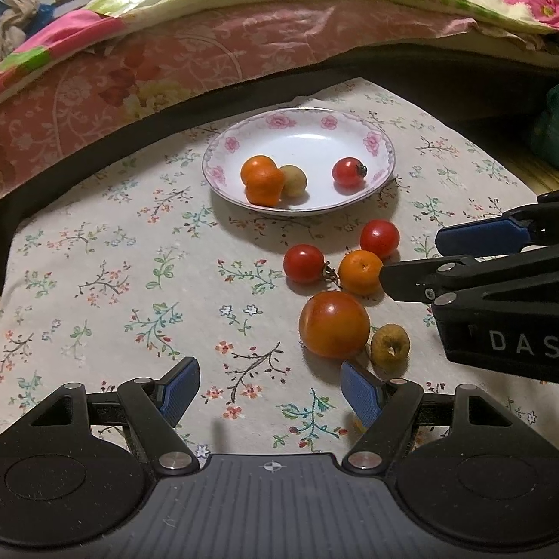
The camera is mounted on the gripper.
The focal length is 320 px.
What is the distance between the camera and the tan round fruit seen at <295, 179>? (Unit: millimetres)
261 mm.
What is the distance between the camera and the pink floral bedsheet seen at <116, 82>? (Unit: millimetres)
290 mm.
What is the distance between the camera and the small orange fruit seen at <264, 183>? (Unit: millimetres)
241 mm.
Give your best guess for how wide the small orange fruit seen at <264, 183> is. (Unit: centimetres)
3.0 cm.
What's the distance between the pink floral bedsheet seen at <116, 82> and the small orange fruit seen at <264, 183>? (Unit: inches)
9.7 in.
